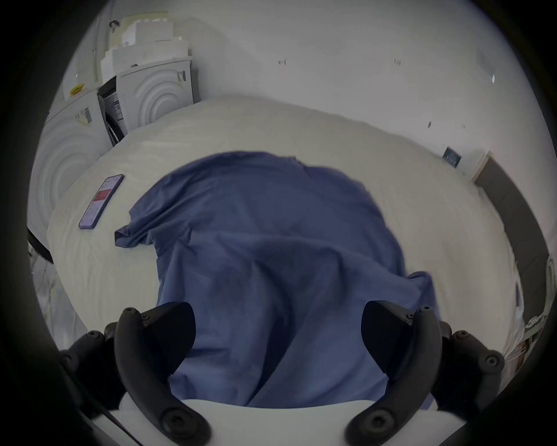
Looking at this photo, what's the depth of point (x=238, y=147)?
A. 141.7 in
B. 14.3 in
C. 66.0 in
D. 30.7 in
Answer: B.
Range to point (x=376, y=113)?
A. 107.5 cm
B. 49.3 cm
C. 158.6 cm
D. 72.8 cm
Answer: D.
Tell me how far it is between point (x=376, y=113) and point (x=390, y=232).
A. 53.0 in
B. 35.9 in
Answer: B.
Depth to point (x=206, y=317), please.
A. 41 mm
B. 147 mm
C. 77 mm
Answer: B.
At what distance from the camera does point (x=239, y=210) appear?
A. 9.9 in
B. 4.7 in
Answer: A.
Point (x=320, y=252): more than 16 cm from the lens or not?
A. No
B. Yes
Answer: B.
